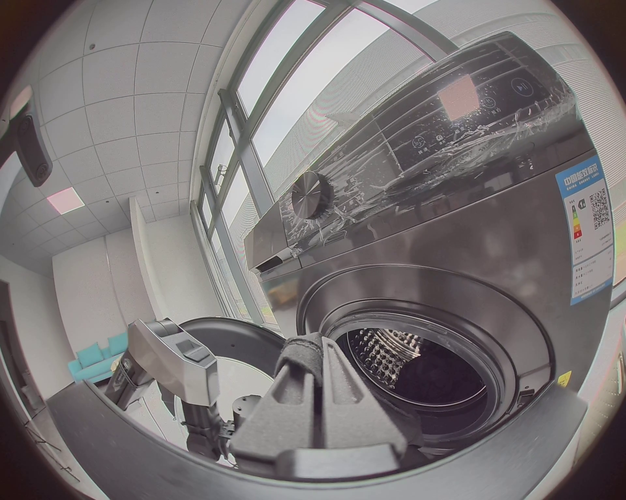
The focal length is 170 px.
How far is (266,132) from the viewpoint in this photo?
1.262 m

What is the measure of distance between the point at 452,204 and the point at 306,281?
0.218 metres

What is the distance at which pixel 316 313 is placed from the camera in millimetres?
294

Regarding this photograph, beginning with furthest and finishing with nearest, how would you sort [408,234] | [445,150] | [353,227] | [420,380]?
[420,380] → [353,227] → [408,234] → [445,150]

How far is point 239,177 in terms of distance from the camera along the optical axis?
174.1cm

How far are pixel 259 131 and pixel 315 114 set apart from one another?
674 millimetres

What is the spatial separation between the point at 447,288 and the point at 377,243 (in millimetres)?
83

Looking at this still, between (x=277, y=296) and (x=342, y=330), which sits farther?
(x=277, y=296)

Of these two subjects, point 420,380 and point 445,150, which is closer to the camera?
point 445,150

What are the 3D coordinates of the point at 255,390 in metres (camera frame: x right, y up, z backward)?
(-0.130, -0.316, -0.299)

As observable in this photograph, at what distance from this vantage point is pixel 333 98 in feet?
2.663

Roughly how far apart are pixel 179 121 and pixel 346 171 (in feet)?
8.542

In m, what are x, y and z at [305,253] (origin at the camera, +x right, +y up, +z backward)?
(-0.013, -0.005, -0.249)

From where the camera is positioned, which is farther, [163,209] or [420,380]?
[163,209]

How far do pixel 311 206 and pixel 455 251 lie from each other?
15.3 cm

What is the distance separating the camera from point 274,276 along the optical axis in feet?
1.118

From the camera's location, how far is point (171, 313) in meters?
2.313

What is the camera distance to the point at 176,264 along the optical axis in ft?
8.566

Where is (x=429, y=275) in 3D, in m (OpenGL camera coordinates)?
(0.111, -0.025, -0.142)

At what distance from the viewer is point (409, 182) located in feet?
0.402

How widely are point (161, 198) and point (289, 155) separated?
2.951m

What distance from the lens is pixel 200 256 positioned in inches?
114.54

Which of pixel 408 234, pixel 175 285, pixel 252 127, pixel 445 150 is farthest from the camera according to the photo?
pixel 175 285
